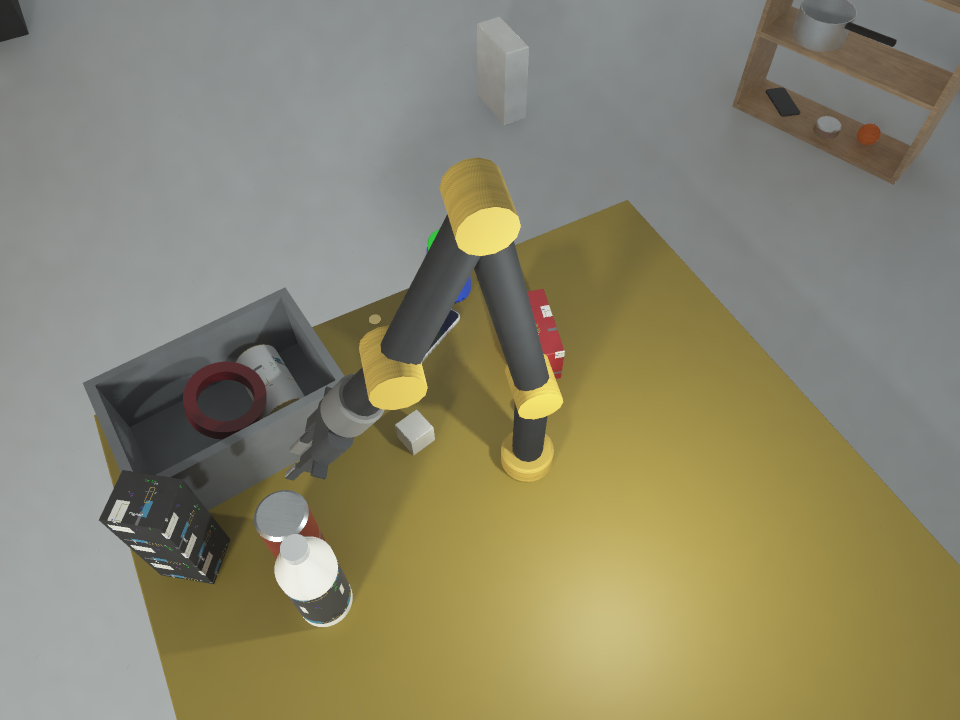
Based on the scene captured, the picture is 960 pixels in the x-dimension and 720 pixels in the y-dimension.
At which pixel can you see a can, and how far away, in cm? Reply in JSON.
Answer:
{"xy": [284, 519], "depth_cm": 89.4}

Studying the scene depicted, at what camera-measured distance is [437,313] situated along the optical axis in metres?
0.670

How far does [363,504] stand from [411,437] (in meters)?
0.113

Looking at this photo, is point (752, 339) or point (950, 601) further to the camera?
point (752, 339)

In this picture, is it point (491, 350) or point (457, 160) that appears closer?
point (491, 350)

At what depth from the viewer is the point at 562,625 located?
37.02 inches

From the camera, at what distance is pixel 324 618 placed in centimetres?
91.2

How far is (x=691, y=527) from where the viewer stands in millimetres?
1011

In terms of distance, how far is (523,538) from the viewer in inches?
39.55

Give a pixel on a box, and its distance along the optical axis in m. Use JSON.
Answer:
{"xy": [166, 526], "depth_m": 0.825}

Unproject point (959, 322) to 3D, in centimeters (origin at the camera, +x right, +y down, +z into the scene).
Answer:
(137.2, -10.7, 213.3)

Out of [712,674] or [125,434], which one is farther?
[125,434]

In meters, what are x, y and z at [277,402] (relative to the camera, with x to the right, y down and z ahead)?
(-0.285, 0.060, 1.048)

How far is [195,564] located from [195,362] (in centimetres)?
30.9

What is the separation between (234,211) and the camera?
2408mm

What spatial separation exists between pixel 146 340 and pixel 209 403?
44.98 inches

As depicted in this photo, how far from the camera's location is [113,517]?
2.700 ft

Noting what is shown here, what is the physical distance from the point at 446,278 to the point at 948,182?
244.7cm

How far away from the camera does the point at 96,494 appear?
73.17 inches
